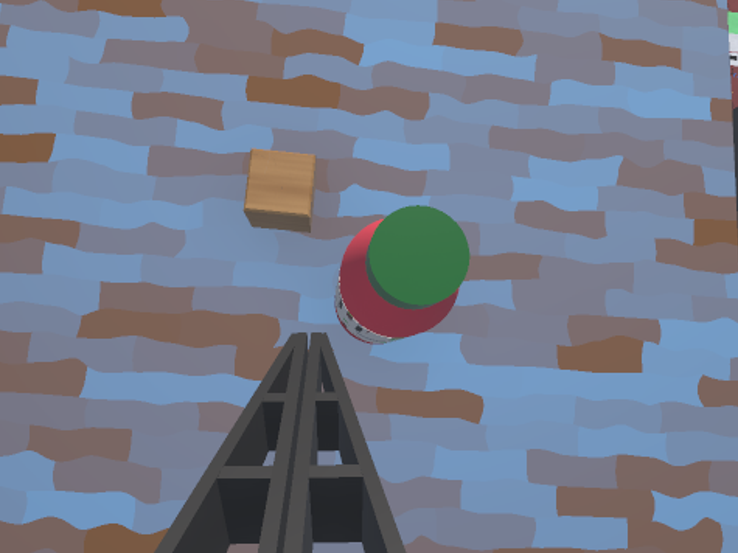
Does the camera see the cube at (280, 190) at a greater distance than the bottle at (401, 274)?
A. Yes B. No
A
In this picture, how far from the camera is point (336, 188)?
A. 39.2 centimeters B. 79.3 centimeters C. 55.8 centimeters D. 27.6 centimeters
D
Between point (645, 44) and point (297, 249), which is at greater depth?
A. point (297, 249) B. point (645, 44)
B
